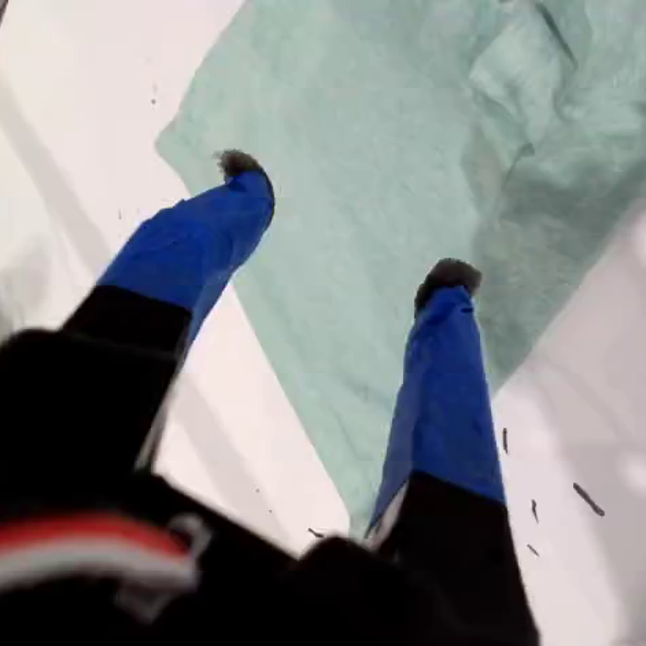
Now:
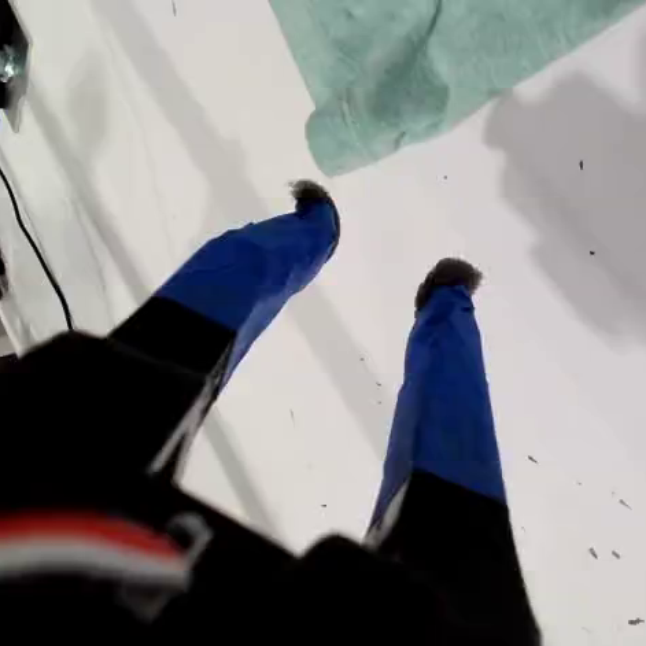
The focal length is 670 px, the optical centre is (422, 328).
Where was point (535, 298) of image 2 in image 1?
[382, 391]
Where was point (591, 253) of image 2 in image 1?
hidden
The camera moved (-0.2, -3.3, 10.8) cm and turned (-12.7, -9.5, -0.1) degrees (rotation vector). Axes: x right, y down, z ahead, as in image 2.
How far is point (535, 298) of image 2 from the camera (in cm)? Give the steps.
Match in image 1: (382, 391)
Lens distortion: small
With the camera's turn undone = (382, 391) rotated by (12.7, 9.5, 0.1) degrees = (494, 241)
Disparity in y = 241 − 298 = -57 px
Pixels from centre = 241 − 328 = -87 px
Depth = (focal length × move down − pixels from centre × move ahead) / disparity = (670 × (-3.3) − (-87) × 10.8) / (-57) = (-2211 − (-939.6)) / (-57) = -1271.4 / (-57) = 22.3 cm
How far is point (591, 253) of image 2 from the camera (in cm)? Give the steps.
Match in image 1: hidden, so can't triangulate
Depth by eye ≈ 19.9 cm
